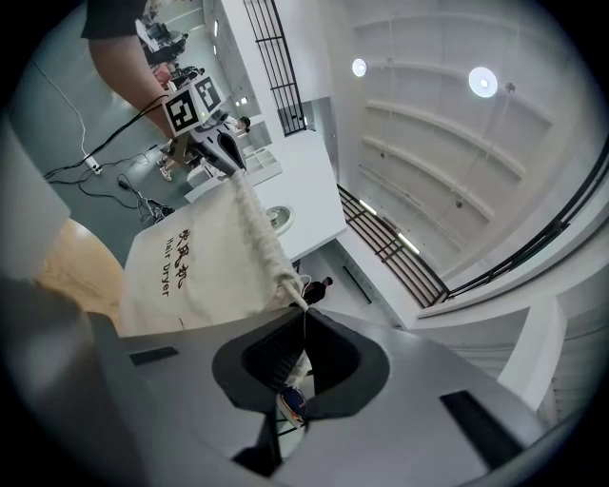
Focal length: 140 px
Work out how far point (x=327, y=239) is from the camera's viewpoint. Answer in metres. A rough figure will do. 1.80
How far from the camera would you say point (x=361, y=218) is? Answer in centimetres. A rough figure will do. 379
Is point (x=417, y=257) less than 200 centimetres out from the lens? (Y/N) N.
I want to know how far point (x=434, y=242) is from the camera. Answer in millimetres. 4433
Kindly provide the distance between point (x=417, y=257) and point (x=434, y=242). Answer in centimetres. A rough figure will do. 278
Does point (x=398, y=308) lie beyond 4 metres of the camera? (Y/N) N.
